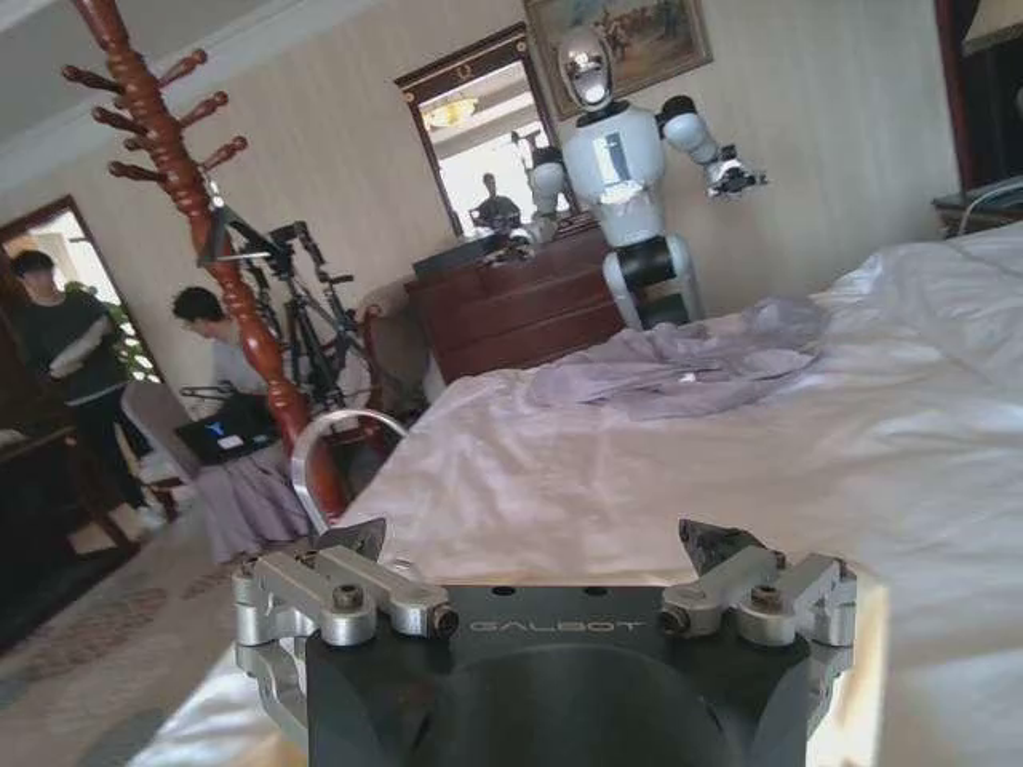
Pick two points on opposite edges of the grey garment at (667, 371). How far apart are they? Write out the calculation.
Real size ~ 59.9 cm
Edges: (532, 401), (820, 338)
Size in pixels = sqrt((820 - 532)**2 + (401 - 338)**2) = 295 px
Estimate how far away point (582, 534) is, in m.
0.81
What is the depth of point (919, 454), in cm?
70.7
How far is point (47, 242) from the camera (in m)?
4.23
